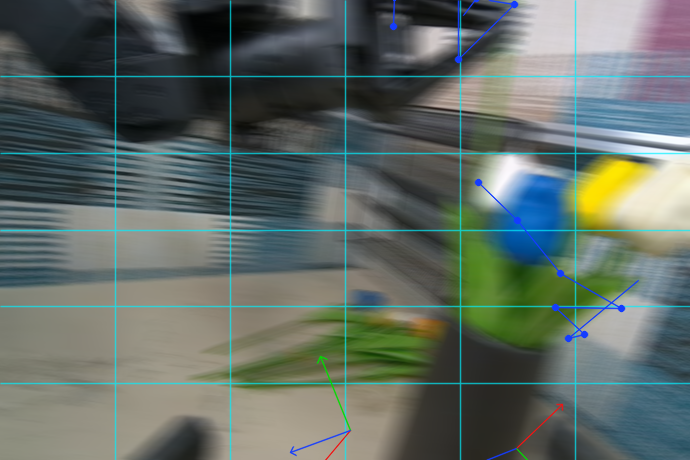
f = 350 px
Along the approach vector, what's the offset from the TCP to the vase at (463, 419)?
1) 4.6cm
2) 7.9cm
2)
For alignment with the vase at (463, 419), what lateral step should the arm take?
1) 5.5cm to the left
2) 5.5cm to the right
2)
